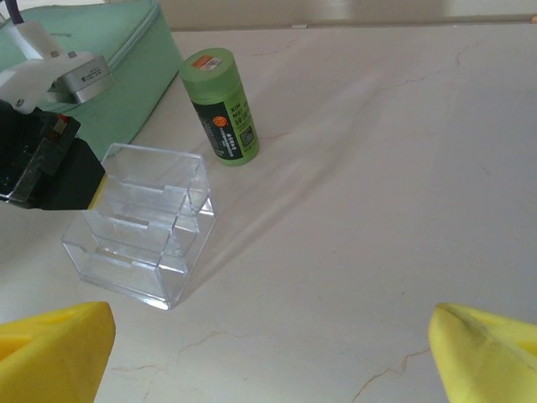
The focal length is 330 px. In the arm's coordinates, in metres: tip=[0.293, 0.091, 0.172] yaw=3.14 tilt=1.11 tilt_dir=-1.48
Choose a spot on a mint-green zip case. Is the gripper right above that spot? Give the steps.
Mint-green zip case: pixel (129, 33)
Spot straight below the gripper: (311, 389)
Error right in the image ~ -0.183 m
Error up in the image ~ 0.362 m
Image right, in the arm's axes = (cos(yaw), sin(yaw)) = (cos(3.14), sin(3.14)) = (-1.000, 0.002)
Image up, in the arm's axes = (-sin(yaw), cos(yaw)) = (-0.002, -1.000)
Move = error right * image right + error up * image up = -0.183 * (-1.000, 0.002) + 0.362 * (-0.002, -1.000) = (0.182, -0.362) m
New position = tip + move = (0.293, 0.091) + (0.182, -0.362) = (0.475, -0.271) m
Distance to move = sqrt(0.182**2 + (-0.362)**2) = 0.405 m
Lined up (within 0.02 m)? 0.405 >= 0.02, so no
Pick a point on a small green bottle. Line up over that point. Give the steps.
Small green bottle: pixel (210, 73)
Spot straight below the gripper: (311, 389)
Error right in the image ~ -0.060 m
Error up in the image ~ 0.219 m
Image right, in the arm's axes = (cos(yaw), sin(yaw)) = (cos(3.14), sin(3.14)) = (-1.000, 0.002)
Image up, in the arm's axes = (-sin(yaw), cos(yaw)) = (-0.002, -1.000)
Move = error right * image right + error up * image up = -0.060 * (-1.000, 0.002) + 0.219 * (-0.002, -1.000) = (0.060, -0.219) m
New position = tip + move = (0.293, 0.091) + (0.060, -0.219) = (0.353, -0.128) m
Distance to move = sqrt(0.060**2 + (-0.219)**2) = 0.227 m
Lined up already (within 0.02 m)? 0.227 >= 0.02, so no
